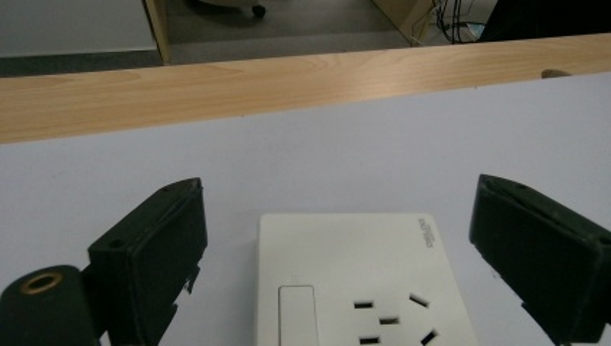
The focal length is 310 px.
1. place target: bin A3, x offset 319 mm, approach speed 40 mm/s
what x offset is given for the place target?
The x offset for the place target is 319 mm.
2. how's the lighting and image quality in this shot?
dim, slightly soft and grainy
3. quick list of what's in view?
white socket panel, black gripper fingers, white surface, wood edge, cables, chair base
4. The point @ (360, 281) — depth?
5.1 in.
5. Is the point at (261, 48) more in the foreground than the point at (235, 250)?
No
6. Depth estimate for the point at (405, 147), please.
8.5 in, roughly.
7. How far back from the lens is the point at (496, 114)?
I'd estimate 9.9 in.
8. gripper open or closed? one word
Open
